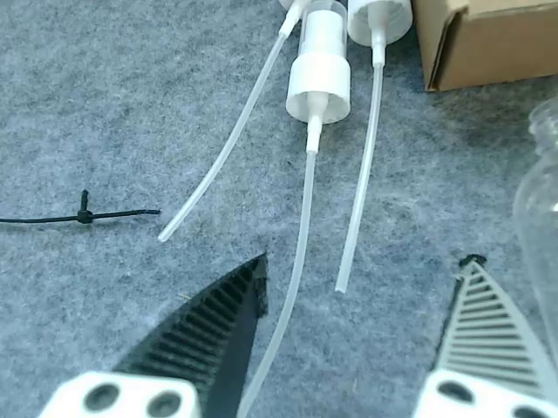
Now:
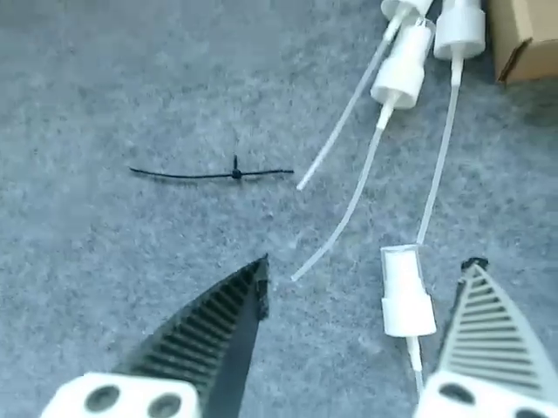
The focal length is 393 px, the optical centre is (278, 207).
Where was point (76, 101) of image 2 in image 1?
out of view
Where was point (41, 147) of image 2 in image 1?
out of view
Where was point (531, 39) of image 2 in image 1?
[466, 8]
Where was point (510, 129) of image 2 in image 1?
[449, 152]
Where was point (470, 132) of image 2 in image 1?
[396, 157]
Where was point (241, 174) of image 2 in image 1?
[93, 217]
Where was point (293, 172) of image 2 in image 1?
[161, 214]
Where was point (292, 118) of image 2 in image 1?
[165, 140]
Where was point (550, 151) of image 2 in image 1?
[506, 180]
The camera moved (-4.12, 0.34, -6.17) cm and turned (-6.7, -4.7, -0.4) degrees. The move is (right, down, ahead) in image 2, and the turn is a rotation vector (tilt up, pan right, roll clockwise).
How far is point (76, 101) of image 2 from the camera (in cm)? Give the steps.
Match in image 1: out of view, so can't triangulate
Depth ~ 27.2 cm
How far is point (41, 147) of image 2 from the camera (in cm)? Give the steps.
Match in image 1: out of view, so can't triangulate
Depth ~ 27.8 cm
